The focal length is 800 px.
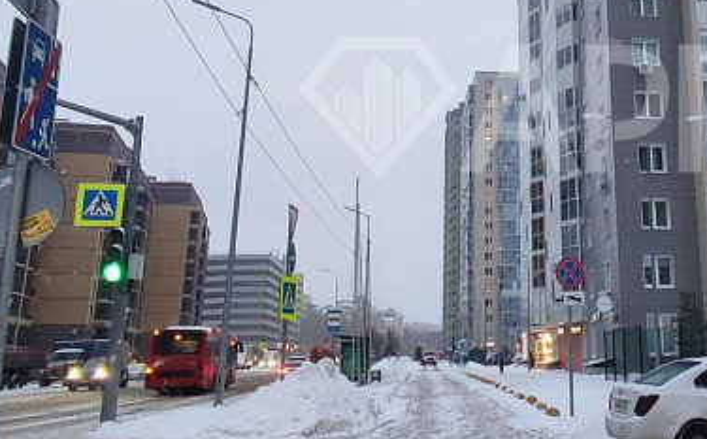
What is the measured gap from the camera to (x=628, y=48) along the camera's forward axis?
43.4m

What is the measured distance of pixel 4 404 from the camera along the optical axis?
28.7 meters

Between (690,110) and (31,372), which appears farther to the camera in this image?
(31,372)

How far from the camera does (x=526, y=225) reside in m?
74.7

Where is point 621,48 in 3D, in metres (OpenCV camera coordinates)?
(15.43, -9.83, 43.48)

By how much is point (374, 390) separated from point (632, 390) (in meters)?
23.2

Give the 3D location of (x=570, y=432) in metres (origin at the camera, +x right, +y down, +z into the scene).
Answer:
(4.40, 4.25, 16.14)

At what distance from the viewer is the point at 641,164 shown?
141 feet

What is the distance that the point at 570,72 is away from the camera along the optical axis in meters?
51.9

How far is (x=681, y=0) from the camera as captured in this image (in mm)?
43558

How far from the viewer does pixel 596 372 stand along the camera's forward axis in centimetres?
4605

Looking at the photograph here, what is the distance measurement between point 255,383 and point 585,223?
73.8 feet

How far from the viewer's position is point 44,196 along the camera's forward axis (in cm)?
704

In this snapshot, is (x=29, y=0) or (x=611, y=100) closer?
(x=29, y=0)

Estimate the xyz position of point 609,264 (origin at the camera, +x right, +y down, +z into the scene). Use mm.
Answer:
(14704, 2690, 44534)

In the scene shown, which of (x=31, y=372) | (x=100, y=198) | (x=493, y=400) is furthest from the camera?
(x=31, y=372)

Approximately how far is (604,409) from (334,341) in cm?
1703

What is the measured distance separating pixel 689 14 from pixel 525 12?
29.4 m

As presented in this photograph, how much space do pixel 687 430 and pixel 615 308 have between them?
108ft

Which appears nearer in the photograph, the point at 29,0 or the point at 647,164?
the point at 29,0

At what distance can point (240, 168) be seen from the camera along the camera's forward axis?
2350 cm

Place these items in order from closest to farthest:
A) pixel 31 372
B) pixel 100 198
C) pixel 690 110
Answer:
1. pixel 100 198
2. pixel 690 110
3. pixel 31 372

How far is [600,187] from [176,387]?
87.4 feet
